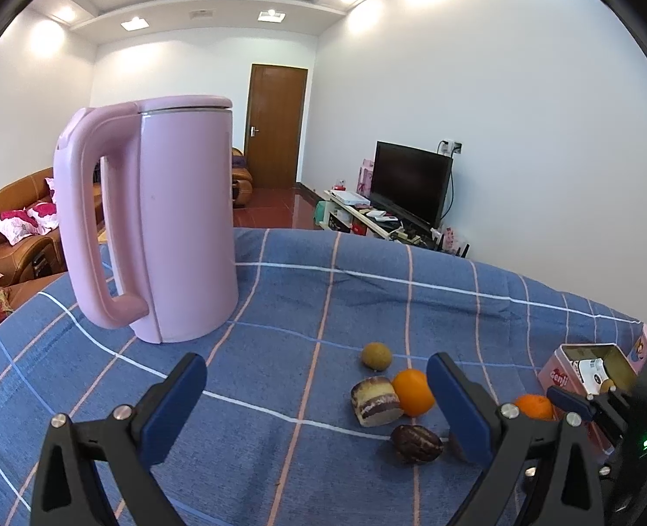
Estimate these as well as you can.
<question>Checking: how far is pixel (215, 153) from my camera right now? A rough figure will do.</question>
<answer>185 millimetres</answer>
<question>Checking: how far is pixel (194, 419) from my camera right now? A rough figure will do.</question>
<answer>149 millimetres</answer>
<question>Checking: how far is pixel (257, 144) from my camera right now? A rough figure will do.</question>
<answer>3730 millimetres</answer>
<question>Checking: how far is pixel (369, 341) from my camera right now? A rough figure will do.</question>
<answer>253 millimetres</answer>
<question>Checking: how far is pixel (148, 154) from my camera right now? A rough figure will do.</question>
<answer>144 millimetres</answer>
<question>Checking: how far is pixel (478, 163) from my camera right now? A rough figure will do.</question>
<answer>1265 millimetres</answer>
<question>What's the distance between pixel (478, 163) and pixel (257, 144)? A rough figure will do.</question>
<answer>3341 millimetres</answer>
<question>Estimate how far from the lens pixel (328, 108) is. A rough figure will do.</question>
<answer>3060 millimetres</answer>
